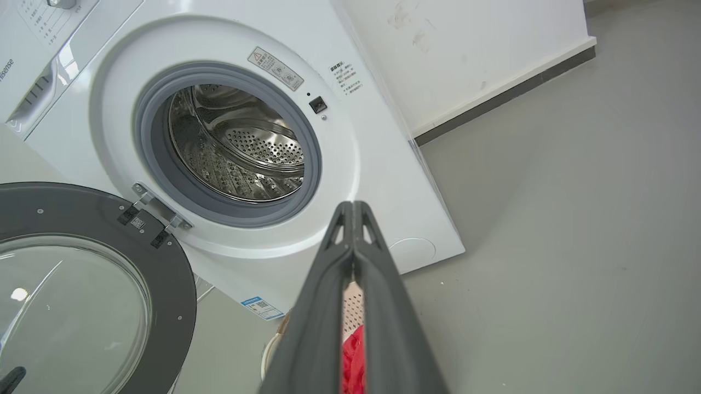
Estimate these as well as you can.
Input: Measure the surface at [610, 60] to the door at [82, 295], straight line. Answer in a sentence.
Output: The direct distance between the surface at [610, 60] and the door at [82, 295] works out to 1.473 meters.
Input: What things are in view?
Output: A washing machine with a round door, a gripper, a perforated container with something red in it, a wall and the floor.
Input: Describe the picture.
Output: A gripper points toward an open, empty front-loading washing machine standing on a grey floor, seen at a tilted angle.
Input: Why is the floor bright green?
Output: It isn't; the floor is grey.
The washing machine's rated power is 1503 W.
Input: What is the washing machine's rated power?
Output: 1503 W
